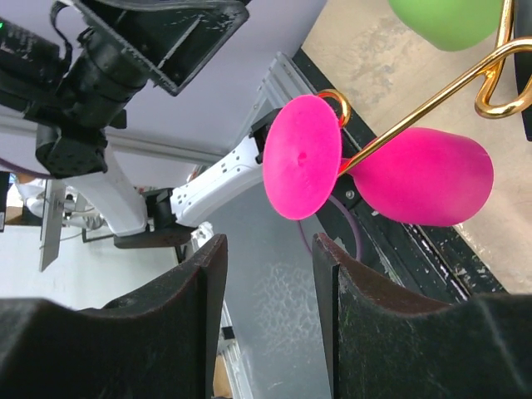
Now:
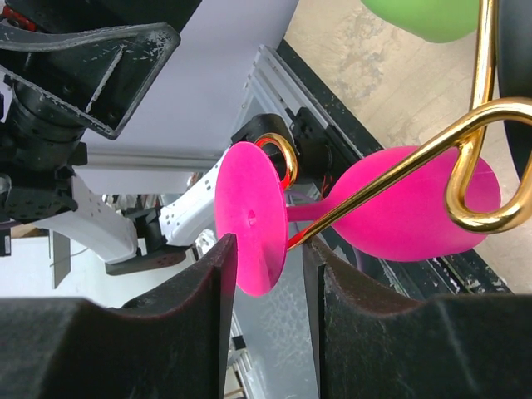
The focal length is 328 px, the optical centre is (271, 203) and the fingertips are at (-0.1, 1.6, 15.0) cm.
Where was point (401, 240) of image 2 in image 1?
[411, 203]
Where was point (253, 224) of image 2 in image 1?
[302, 163]
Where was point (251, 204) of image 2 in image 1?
[305, 145]
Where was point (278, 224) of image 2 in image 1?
[330, 160]
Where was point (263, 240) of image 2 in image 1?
[311, 174]
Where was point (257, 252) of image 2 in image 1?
[307, 182]
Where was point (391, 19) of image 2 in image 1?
[413, 25]
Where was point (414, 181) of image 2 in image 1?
[427, 150]
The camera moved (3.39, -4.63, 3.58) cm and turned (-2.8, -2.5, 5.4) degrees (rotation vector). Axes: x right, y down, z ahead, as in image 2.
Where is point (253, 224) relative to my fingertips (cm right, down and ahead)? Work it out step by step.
Match in image 1: (302, 163)
Lens distortion: small
Without the rotation = (302, 163) rotated by (2.8, 2.5, -5.4) degrees = (312, 143)
Shift in y = 143 - 224 = -81 px
Pixels from centre = 143 - 203 = -60 px
Depth = (focal length * move down - pixels from centre * move ahead) / shift = (328 * (-4.63) - (-60) * 3.58) / (-81) = (-1518.64 - (-214.8)) / (-81) = -1303.84 / (-81) = 16.1 cm
Right of the camera = (x - centre x) * depth / focal length = (253 - 271) * 16.1 / 328 = -0.9 cm
Down from the camera = (y - centre y) * depth / focal length = (224 - 203) * 16.1 / 328 = 1.0 cm
Offset = (right, down, depth) - fingertips = (-0.9, 1.0, 16.1) - (-0.1, 1.6, 15.0) = (-0.8, -0.6, 1.1) cm
If I closed now, would that point be between the fingertips? maybe
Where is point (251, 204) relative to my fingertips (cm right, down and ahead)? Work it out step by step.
Match in image 1: (305, 145)
Lens distortion: small
Without the rotation = (305, 145) rotated by (2.8, 2.5, -5.4) degrees = (313, 124)
Shift in y = 124 - 204 = -80 px
Pixels from centre = 124 - 203 = -79 px
Depth = (focal length * move down - pixels from centre * move ahead) / shift = (328 * (-4.63) - (-79) * 3.58) / (-80) = (-1518.64 - (-282.82)) / (-80) = -1235.82 / (-80) = 15.4 cm
Right of the camera = (x - centre x) * depth / focal length = (251 - 271) * 15.4 / 328 = -0.9 cm
Down from the camera = (y - centre y) * depth / focal length = (204 - 203) * 15.4 / 328 = 0.0 cm
Offset = (right, down, depth) - fingertips = (-0.9, 0.0, 15.4) - (-0.1, 1.6, 15.0) = (-0.8, -1.6, 0.4) cm
If I closed now, would that point be between the fingertips? no
